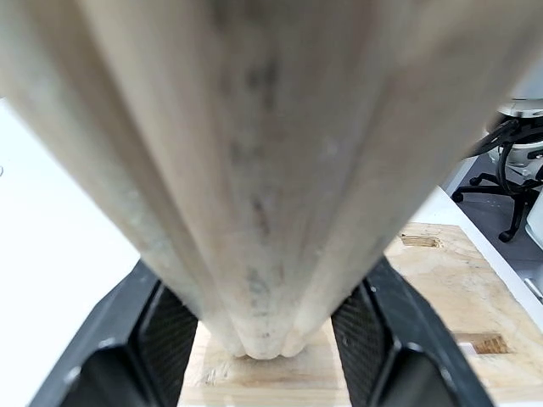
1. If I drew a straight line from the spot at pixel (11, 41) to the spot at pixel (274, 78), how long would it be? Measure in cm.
9.8 centimeters
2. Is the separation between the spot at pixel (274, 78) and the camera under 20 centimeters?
yep
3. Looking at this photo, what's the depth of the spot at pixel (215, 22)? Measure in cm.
8.7 centimeters
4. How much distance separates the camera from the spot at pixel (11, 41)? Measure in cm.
9.1 centimeters
